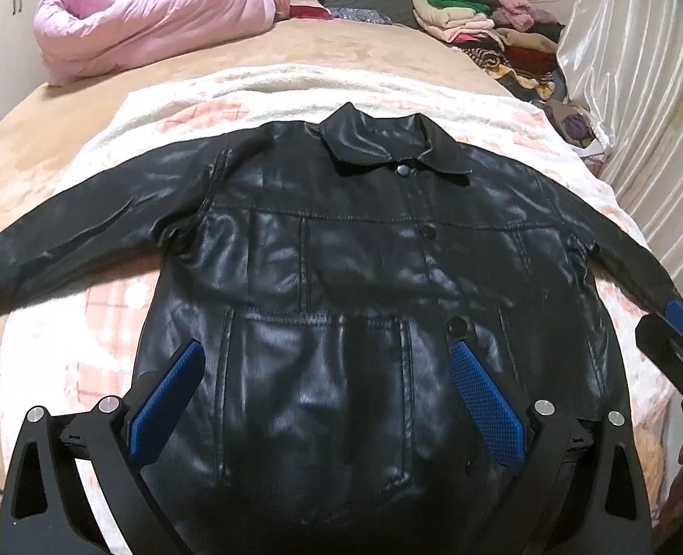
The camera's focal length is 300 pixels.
the spot at pixel <460, 74> depth value (cm) = 74.9
camera depth of the spot at pixel <78, 321> (cm) = 17.7
d(the spot at pixel <435, 85>, the spot at pixel <78, 321>) (cm) = 79.8
the spot at pixel <370, 55> depth (from camera) (cm) = 69.8
line length the spot at pixel <150, 199> to the spot at pixel <320, 476> (cm) = 27.0
